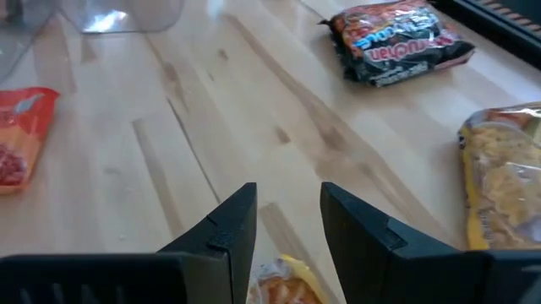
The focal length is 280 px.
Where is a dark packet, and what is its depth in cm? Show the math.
Pixel: (395, 42)
Endpoints: (338, 55), (446, 24)
Span in the image = √((446 - 338)² + (55 - 24)²) = 112 px
True span ≈ 11.2 cm
Distance from the camera = focal length × true span / span in the image = 280 × 11.2 / 112 = 28.0 cm
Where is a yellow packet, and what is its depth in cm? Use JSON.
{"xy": [500, 131], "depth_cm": 21.0}
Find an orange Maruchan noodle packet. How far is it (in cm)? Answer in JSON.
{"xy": [27, 104], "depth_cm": 27.7}
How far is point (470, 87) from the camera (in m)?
0.28
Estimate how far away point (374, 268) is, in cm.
6.8
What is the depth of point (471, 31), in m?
0.33
